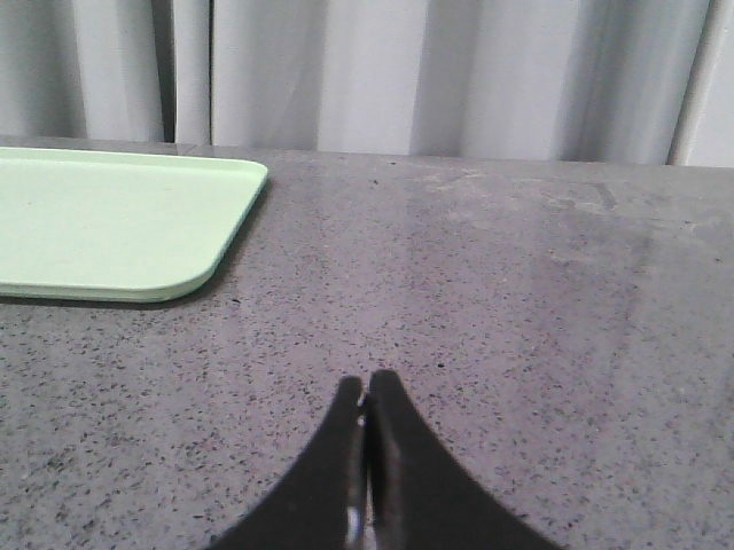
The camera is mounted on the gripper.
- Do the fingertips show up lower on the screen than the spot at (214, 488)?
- No.
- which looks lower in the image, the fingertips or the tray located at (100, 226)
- The fingertips are lower in the image.
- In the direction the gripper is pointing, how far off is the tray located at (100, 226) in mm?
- The tray is 294mm ahead.
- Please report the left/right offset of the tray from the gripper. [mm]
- Estimate: 195mm to the left.
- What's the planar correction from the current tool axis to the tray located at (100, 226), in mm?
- Move 195mm to the left and 49mm down.
